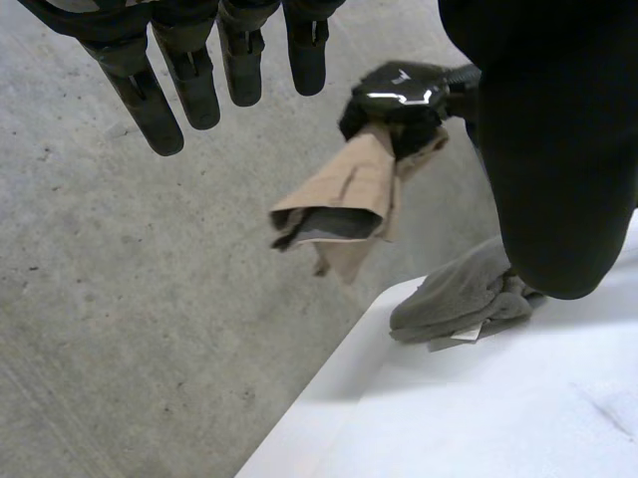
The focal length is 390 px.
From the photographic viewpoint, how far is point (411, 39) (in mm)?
1560

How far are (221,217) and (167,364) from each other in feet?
0.919

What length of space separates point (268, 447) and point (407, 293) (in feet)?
1.370

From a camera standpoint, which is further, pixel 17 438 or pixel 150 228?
pixel 150 228

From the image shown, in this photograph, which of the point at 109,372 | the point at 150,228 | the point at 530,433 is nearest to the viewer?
the point at 530,433

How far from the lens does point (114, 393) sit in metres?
0.542

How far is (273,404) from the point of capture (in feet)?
2.272

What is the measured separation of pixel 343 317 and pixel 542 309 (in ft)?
1.425

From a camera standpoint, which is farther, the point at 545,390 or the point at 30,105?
the point at 30,105

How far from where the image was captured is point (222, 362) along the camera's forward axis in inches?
25.84

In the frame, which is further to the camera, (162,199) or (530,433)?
(162,199)

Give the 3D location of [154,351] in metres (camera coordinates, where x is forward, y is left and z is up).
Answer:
(0.594, 0.253, -0.166)

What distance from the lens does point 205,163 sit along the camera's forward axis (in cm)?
75.6

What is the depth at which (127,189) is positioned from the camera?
25.29 inches

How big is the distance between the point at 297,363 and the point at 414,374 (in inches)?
10.53

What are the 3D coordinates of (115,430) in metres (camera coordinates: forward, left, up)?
(0.530, 0.280, -0.258)

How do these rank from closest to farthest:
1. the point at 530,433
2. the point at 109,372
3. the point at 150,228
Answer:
1. the point at 530,433
2. the point at 109,372
3. the point at 150,228

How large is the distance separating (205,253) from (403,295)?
0.430 meters

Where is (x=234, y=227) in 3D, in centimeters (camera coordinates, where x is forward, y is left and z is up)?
(75.5, 16.4, 2.9)

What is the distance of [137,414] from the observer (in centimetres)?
55.2

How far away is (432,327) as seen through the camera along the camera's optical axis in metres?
0.591

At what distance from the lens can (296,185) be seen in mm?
895

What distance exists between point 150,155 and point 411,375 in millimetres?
566
